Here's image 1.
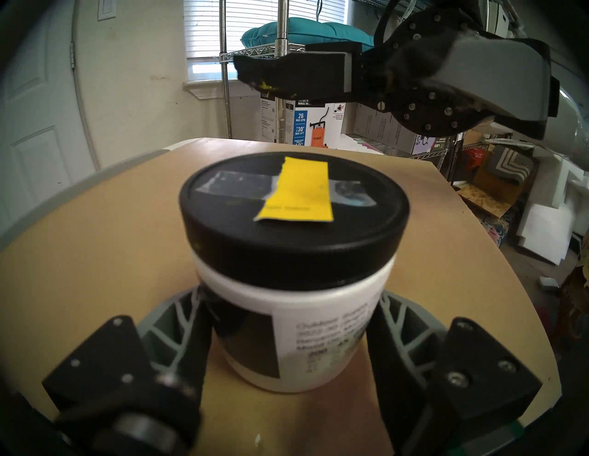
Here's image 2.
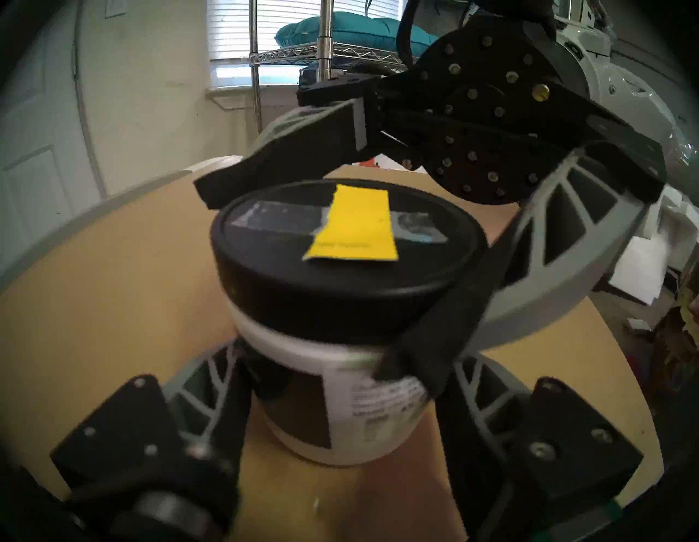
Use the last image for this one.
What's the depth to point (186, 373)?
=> 78 millimeters.
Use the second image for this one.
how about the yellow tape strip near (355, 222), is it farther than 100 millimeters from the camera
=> No.
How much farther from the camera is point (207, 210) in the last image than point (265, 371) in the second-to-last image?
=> 178 millimeters.
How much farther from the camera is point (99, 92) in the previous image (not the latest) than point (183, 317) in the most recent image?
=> 487 millimeters.
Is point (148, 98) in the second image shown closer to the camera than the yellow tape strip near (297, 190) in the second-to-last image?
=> No.
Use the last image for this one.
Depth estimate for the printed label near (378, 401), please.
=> 67 millimeters.
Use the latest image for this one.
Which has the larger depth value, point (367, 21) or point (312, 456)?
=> Point (367, 21).
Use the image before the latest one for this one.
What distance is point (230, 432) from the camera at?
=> 75 millimeters.
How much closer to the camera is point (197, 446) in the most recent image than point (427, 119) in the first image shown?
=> 75 millimeters.
